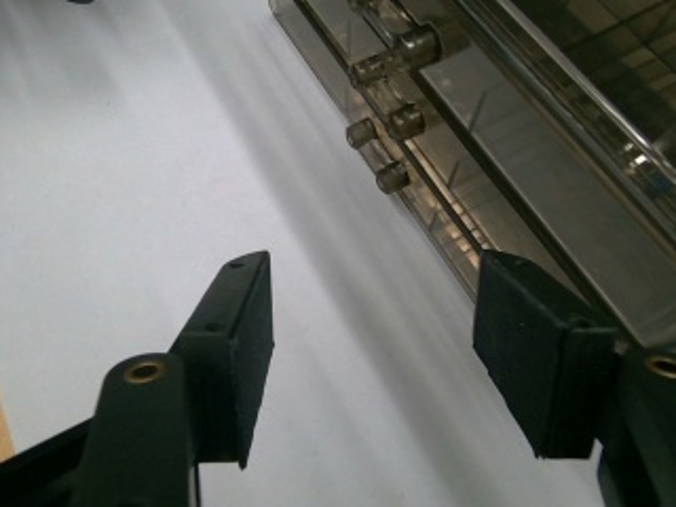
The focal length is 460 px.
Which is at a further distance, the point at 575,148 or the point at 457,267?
the point at 457,267

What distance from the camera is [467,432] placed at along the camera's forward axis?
0.171 m

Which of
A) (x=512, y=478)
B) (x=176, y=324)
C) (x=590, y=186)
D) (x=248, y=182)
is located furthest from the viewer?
(x=248, y=182)

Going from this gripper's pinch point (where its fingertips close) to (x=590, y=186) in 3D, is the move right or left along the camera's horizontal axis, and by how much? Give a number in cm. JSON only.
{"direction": "right", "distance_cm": 4.4}

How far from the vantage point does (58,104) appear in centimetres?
23.0

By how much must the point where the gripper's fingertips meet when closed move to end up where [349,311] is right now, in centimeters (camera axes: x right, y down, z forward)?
(-0.3, 1.5, 7.6)

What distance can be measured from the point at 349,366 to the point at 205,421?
0.114 meters

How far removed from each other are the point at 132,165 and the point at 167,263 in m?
0.055

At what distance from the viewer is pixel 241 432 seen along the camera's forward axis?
72 mm

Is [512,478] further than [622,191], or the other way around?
[512,478]

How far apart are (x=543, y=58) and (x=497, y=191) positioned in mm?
44

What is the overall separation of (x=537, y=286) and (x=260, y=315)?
52mm

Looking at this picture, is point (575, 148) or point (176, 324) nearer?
point (575, 148)

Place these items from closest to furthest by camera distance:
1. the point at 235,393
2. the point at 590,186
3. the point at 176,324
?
1. the point at 235,393
2. the point at 590,186
3. the point at 176,324

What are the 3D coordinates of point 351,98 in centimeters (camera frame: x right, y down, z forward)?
(0.6, -6.9, 20.3)

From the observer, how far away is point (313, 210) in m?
0.205

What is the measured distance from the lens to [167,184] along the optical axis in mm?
212

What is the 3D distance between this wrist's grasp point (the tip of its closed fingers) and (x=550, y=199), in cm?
5.2

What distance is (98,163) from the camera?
0.712ft

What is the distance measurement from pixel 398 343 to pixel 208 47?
18.1 cm

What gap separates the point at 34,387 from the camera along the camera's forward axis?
181 mm

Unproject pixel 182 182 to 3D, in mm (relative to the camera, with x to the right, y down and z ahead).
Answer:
(-72, -33, 212)

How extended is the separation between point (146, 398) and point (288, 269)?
5.34 inches

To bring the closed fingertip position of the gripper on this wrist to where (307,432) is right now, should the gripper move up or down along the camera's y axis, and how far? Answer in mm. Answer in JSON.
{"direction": "down", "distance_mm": 59}

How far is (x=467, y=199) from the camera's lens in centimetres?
15.4

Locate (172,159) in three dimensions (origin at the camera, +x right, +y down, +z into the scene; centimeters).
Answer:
(-7.9, -4.5, 21.7)

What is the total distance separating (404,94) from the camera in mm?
156
